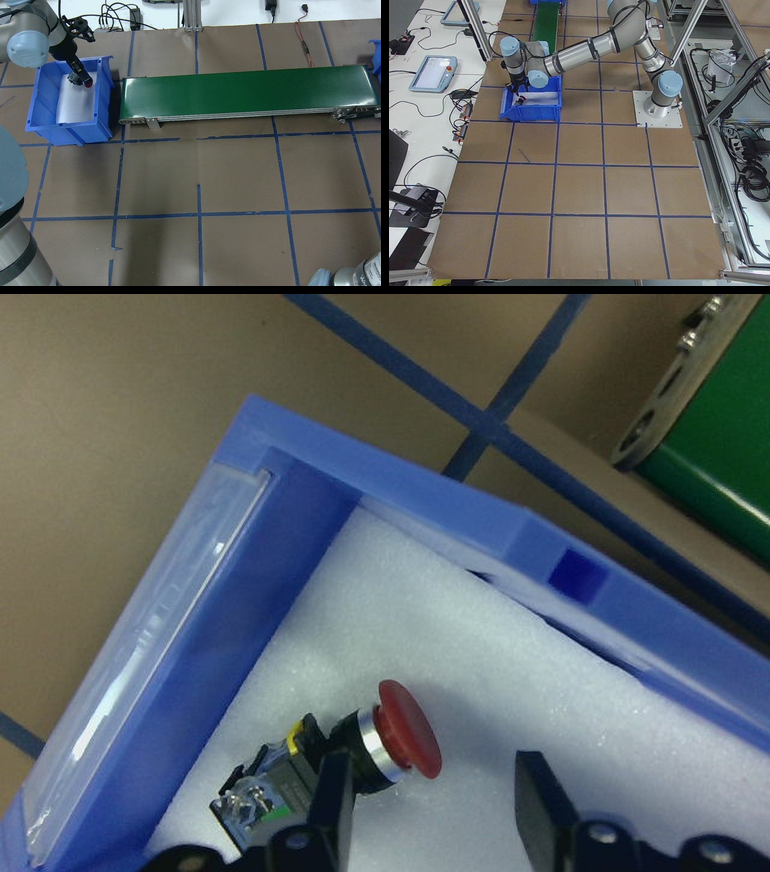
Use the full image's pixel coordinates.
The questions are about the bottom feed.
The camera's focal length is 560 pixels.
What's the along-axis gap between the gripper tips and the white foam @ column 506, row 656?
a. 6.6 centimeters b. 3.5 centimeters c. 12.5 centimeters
a
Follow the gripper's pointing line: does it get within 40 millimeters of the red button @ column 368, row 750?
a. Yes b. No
a
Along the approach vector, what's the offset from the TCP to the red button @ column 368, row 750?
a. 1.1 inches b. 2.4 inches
a
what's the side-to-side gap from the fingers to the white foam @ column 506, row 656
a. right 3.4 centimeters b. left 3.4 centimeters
a
